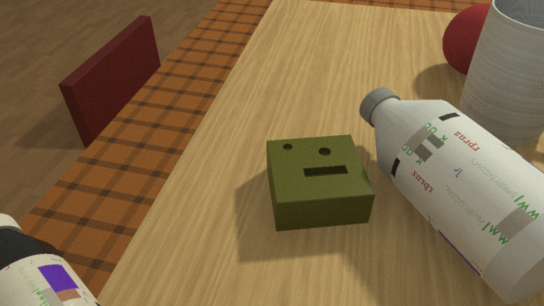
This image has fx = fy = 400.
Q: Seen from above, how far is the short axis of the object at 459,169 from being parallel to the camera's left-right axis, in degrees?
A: 25
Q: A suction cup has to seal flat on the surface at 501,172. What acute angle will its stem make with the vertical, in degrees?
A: 14
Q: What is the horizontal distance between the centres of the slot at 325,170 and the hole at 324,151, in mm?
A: 20
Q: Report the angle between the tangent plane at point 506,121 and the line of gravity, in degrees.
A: 5
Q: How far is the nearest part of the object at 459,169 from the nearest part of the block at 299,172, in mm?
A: 12
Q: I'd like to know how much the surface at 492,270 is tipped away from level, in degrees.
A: 88
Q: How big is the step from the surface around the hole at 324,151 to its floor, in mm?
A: 5
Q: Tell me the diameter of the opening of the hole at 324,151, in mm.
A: 9
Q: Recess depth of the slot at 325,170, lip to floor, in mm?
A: 7
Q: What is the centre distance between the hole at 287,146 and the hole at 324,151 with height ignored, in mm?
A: 26
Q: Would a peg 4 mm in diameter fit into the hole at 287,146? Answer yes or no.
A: yes
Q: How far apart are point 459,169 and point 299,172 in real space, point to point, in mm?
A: 97
